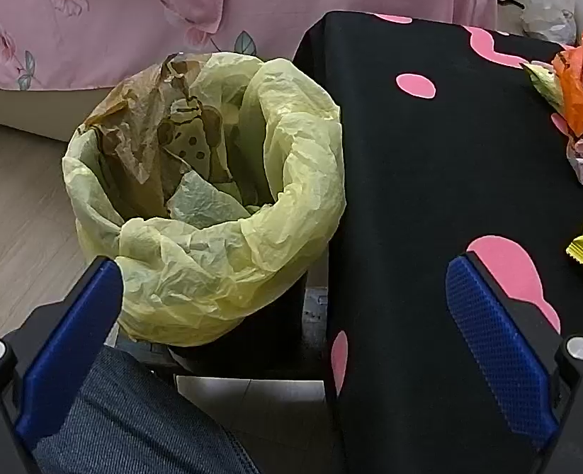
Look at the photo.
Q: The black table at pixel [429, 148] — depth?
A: Roughly 31.8 cm.
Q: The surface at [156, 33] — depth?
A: Roughly 70.7 cm.
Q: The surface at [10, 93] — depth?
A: Roughly 96.9 cm.
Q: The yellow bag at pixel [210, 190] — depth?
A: Roughly 39.2 cm.
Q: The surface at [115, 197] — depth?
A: Roughly 37.0 cm.
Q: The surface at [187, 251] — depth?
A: Roughly 26.5 cm.
